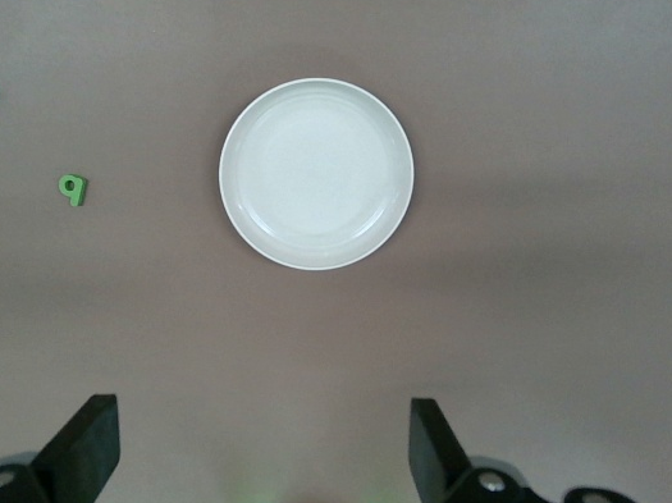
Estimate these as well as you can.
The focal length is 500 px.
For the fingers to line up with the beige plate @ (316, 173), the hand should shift 0.03 meters to the right.
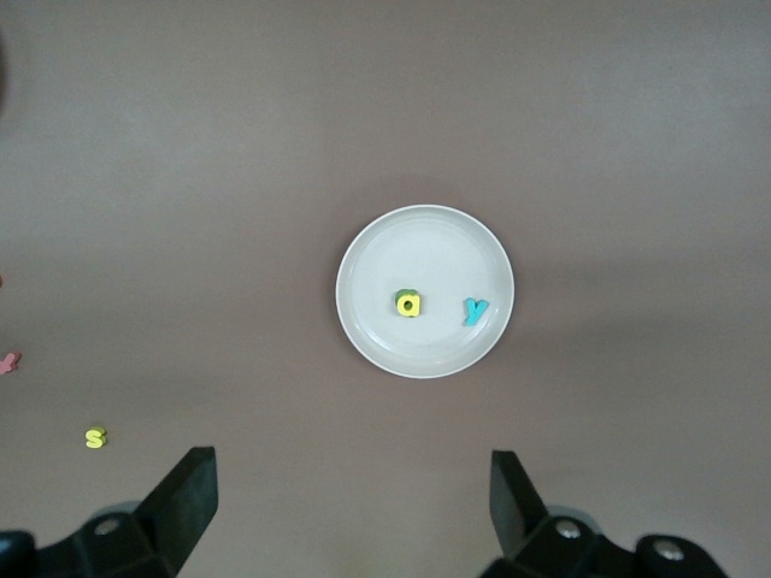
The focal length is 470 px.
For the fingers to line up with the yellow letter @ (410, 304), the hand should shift 0.04 meters to the right.
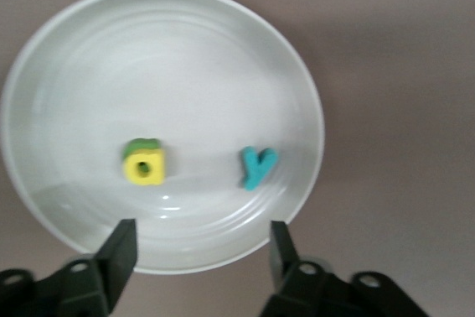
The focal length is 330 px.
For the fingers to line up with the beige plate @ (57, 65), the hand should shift 0.09 meters to the left.
